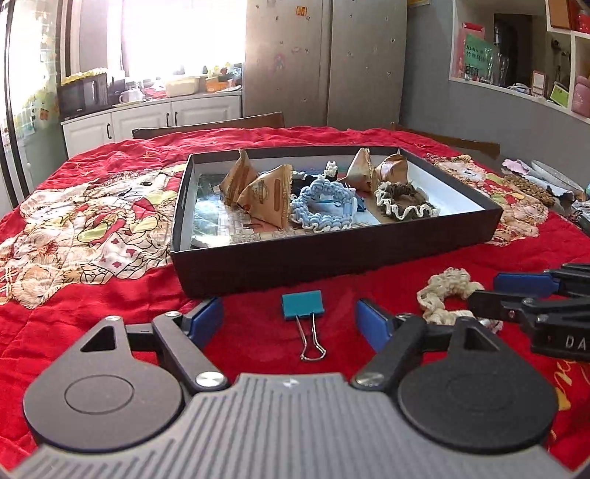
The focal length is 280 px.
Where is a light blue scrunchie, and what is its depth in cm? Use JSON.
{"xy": [316, 221], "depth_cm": 24.2}
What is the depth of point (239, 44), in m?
1.705
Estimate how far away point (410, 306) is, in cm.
17.9
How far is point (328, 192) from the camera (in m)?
0.265
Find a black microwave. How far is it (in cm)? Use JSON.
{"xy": [84, 95], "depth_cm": 131.3}
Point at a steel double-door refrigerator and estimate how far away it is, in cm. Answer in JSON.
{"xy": [322, 62], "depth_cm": 124.1}
